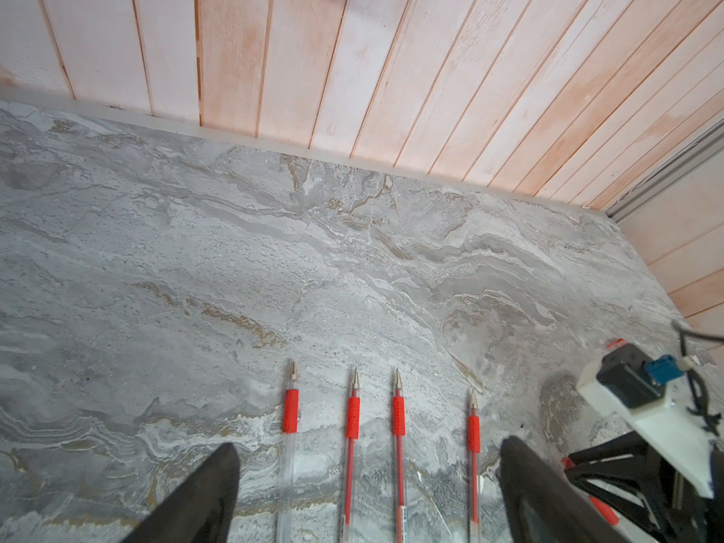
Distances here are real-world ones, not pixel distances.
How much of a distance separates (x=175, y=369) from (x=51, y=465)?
7.4cm

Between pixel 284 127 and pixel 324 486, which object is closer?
pixel 324 486

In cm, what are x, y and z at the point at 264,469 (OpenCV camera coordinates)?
(-6.8, 12.9, 21.3)

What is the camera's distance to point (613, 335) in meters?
0.45

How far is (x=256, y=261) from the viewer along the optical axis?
0.29 meters

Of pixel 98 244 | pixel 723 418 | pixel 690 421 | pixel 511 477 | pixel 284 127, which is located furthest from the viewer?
pixel 723 418

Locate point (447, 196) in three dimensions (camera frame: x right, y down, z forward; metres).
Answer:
(0.133, -0.108, 0.473)

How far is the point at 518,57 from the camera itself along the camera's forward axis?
40.1cm

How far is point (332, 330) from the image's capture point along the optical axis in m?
0.29

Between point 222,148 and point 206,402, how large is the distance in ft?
0.85

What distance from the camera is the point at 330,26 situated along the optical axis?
33.5 centimetres

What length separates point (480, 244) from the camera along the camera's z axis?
0.44 meters

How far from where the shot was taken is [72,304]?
223 mm

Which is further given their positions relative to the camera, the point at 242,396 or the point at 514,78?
the point at 514,78

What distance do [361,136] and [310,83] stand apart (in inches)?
3.80

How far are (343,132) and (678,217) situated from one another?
0.72m

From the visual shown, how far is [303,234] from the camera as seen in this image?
1.086 ft

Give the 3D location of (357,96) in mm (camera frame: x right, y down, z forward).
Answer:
(-5, -210, 397)

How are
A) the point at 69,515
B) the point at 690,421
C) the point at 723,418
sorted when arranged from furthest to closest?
the point at 723,418 → the point at 690,421 → the point at 69,515

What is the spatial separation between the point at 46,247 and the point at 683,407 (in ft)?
1.56

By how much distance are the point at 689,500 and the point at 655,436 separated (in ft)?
0.17

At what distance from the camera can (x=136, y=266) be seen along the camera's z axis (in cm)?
25.3

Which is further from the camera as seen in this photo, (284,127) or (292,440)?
(284,127)
